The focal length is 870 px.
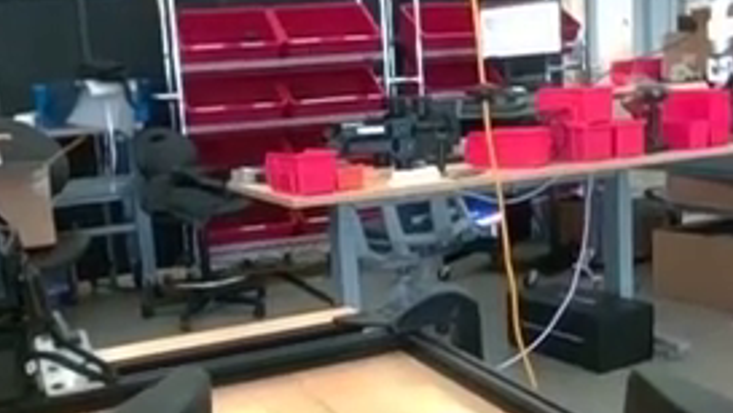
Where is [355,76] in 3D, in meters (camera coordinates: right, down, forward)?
(-0.060, -0.663, 4.517)

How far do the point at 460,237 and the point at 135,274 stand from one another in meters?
1.64

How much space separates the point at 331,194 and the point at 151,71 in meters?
2.14

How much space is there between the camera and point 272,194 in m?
2.77

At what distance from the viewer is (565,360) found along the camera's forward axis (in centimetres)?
329.7

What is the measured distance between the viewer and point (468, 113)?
3032 mm

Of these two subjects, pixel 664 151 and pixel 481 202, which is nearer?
pixel 664 151

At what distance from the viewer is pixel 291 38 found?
4.42 meters

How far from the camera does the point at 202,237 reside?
4113mm

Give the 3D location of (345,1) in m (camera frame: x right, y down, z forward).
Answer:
(-0.125, -1.132, 4.888)

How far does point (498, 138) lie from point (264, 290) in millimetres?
1645

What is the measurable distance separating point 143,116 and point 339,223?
173.0 centimetres

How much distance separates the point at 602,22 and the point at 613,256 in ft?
7.54

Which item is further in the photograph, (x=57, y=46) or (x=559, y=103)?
(x=57, y=46)

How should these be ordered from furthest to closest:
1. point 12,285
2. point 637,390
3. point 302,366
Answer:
point 302,366 → point 12,285 → point 637,390

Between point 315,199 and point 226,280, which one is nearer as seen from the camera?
point 315,199

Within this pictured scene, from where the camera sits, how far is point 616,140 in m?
3.01

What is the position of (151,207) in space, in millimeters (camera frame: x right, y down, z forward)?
(-962, 9, 3859)

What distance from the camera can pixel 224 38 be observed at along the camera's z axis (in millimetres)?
4346

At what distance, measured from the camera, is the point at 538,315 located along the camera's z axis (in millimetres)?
3470

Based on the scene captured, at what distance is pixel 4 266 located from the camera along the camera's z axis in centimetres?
66.1

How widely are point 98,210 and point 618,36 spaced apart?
319.7 cm

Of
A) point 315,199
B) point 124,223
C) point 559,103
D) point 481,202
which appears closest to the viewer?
point 315,199
